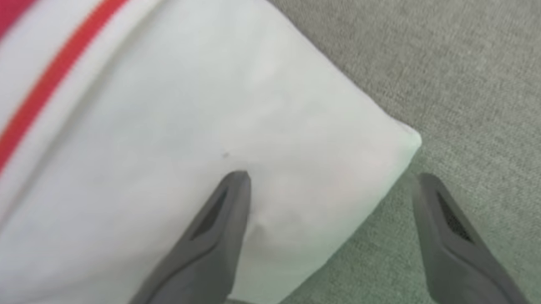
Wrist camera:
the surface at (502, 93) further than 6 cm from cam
Yes.

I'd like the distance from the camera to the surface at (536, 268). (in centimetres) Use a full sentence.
The range from the camera to the surface at (536, 268) is 13.4 cm.

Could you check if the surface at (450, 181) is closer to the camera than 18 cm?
Yes.

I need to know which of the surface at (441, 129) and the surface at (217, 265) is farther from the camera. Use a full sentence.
Between the surface at (441, 129) and the surface at (217, 265), the greater distance from the camera belongs to the surface at (441, 129).

